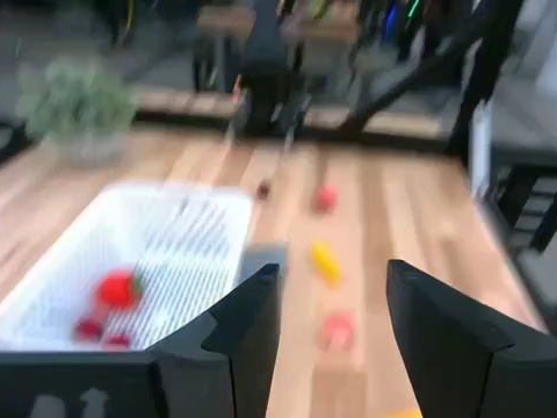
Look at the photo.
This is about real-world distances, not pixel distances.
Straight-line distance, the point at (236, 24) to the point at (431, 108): 1.10 m.
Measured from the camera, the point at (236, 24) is 1.83 m away.
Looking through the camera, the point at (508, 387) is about 0.05 m away.
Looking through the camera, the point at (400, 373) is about 0.32 m away.
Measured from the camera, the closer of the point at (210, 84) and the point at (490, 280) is the point at (490, 280).
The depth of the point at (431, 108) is 2.00 m.
